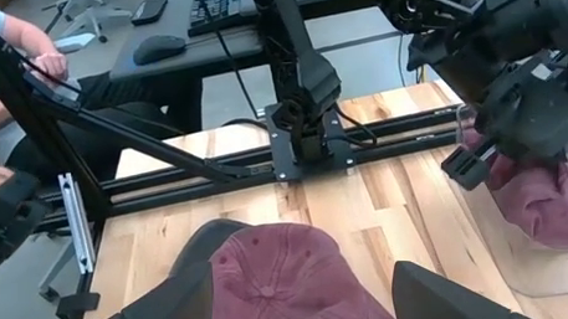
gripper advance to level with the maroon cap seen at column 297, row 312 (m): 0.267
